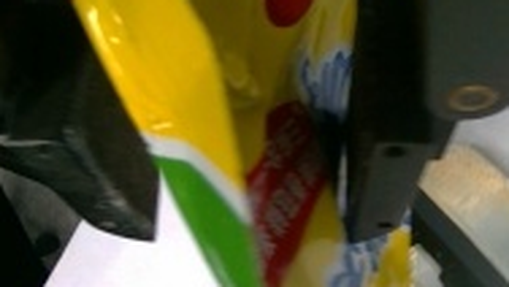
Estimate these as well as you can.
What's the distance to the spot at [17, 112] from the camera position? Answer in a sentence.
It's about 82 millimeters away.

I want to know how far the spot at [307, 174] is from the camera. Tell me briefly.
Close to 89 millimeters.

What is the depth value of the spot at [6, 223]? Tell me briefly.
Roughly 1315 millimeters.

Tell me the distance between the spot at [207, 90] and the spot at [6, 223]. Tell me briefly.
Approximately 1365 millimeters.

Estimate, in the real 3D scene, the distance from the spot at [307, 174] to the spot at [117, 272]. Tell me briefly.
About 329 millimeters.

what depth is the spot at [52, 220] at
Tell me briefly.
1431 millimeters from the camera.

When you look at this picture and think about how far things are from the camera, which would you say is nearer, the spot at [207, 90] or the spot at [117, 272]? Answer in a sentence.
That would be the spot at [207, 90].

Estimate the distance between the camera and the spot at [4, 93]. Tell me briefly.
Approximately 78 millimeters.

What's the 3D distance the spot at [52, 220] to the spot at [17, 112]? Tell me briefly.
Roughly 1433 millimeters in a straight line.

